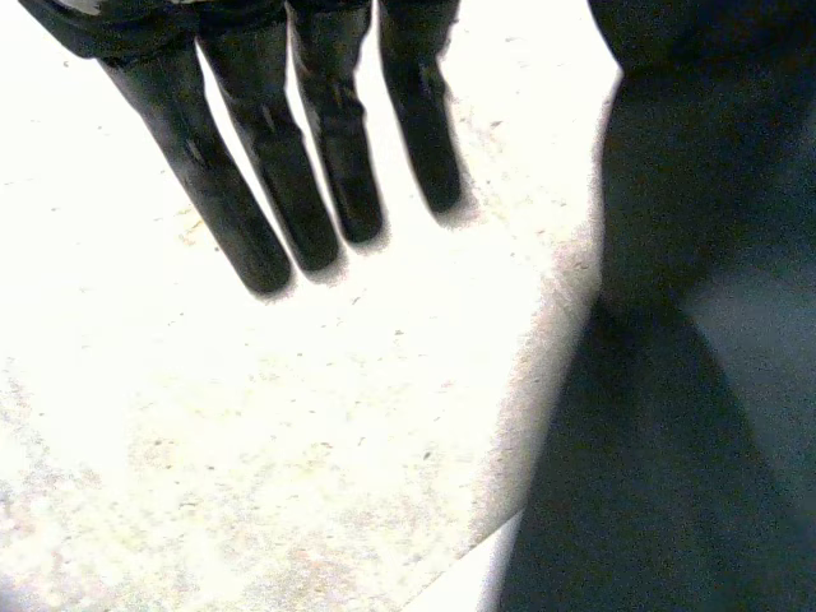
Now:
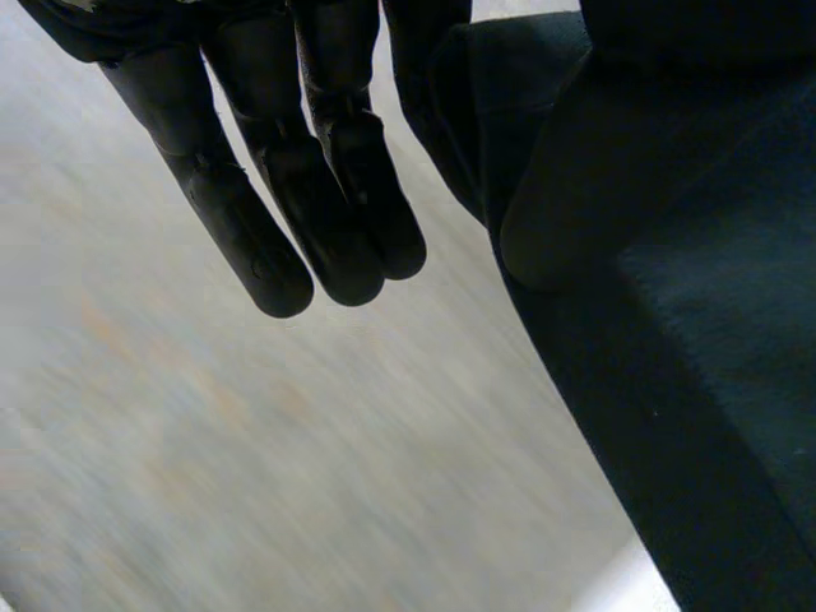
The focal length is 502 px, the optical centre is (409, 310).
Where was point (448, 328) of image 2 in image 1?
[387, 154]
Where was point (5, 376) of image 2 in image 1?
out of view
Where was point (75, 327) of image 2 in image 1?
out of view
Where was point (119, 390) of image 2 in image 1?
out of view
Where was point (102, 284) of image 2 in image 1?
out of view
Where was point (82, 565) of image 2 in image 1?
out of view
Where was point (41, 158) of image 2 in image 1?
out of view
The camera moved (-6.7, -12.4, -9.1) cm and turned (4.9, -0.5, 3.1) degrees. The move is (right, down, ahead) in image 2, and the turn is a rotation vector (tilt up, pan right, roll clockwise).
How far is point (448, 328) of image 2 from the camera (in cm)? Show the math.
Same point in image 1: (387, 154)
Lens distortion: small
Corrected for the turn = (387, 154) rotated by (-4.9, 0.5, -3.1) degrees = (385, 201)
Parallax in y = 201 - 328 = -127 px
Pixels from centre = 201 - 310 = -109 px
Depth = (focal length · move down - pixels from centre · move ahead) / parallax = (502 · (-12.4) - (-109) · (-9.1)) / (-127) = (-6224.8 - 991.9) / (-127) = -7216.7 / (-127) = 56.8 cm
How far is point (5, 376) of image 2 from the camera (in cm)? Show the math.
Same point in image 1: out of view, so can't triangulate
Estimated depth ≈ 52.3 cm
